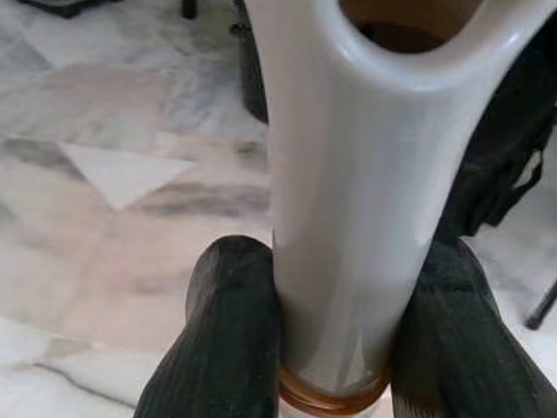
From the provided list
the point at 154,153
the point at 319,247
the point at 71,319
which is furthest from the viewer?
the point at 154,153

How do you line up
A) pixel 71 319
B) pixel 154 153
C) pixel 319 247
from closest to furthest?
pixel 319 247 < pixel 71 319 < pixel 154 153

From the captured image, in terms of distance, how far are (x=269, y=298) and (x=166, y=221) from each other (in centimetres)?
100.5

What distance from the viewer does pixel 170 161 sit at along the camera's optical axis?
46.59 inches

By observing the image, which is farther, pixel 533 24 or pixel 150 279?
pixel 150 279

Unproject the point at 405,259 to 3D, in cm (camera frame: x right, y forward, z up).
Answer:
(1.6, 7.0, -0.7)

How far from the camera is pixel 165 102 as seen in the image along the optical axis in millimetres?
1322

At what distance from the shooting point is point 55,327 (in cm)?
89.0

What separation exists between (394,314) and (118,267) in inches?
37.63

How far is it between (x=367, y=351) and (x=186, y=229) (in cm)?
99.0

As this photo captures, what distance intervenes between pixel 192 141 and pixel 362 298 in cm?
119.1

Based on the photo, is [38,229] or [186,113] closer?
[38,229]

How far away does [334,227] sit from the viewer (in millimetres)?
65

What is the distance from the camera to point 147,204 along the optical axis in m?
1.090

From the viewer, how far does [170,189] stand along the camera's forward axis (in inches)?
44.30

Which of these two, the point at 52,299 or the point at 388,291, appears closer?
the point at 388,291

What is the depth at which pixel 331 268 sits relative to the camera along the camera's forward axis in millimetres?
69

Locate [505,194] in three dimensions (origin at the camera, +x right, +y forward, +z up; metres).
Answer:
(0.470, 1.115, 0.029)

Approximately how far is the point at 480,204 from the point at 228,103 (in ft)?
2.101

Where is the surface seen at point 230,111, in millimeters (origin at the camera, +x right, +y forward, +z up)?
(-112, 1319, 231)

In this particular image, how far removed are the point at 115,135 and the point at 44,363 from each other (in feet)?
1.817

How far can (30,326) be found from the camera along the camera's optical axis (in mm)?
887

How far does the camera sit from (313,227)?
0.066 metres
